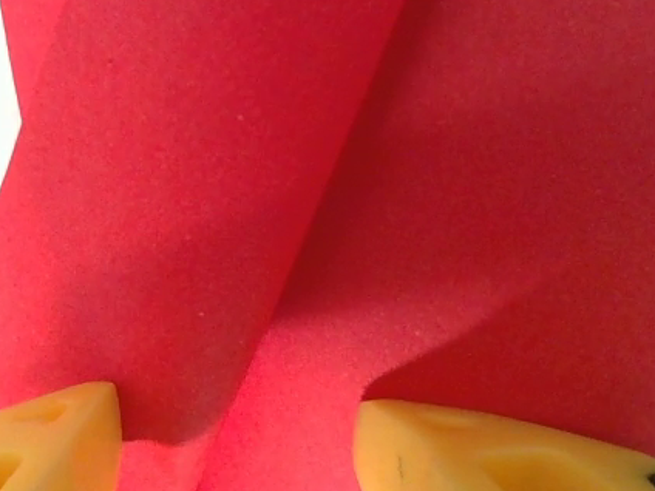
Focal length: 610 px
L/R of the red paper at column 518, row 252 w.r.t. gripper:
right
